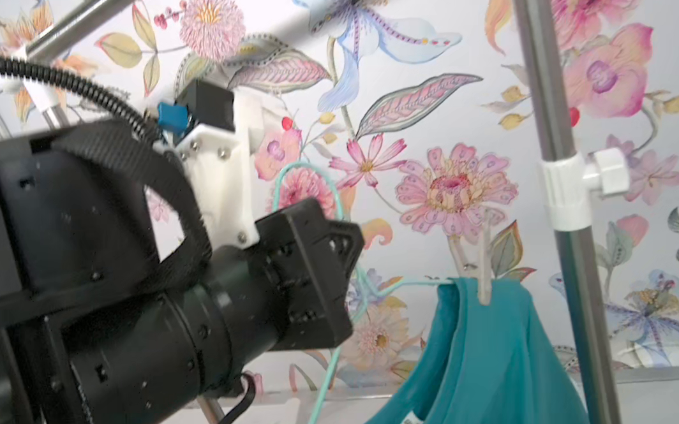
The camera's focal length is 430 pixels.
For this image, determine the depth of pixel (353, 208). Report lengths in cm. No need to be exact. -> Approximately 69 cm.
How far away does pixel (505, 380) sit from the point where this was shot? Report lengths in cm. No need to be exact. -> Approximately 39 cm.
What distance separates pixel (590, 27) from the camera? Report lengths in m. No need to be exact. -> Approximately 0.58 m.
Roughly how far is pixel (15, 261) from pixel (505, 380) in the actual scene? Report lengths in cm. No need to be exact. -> Approximately 37 cm.
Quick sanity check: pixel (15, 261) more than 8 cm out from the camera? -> Yep.
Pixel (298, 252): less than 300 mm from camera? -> Yep.
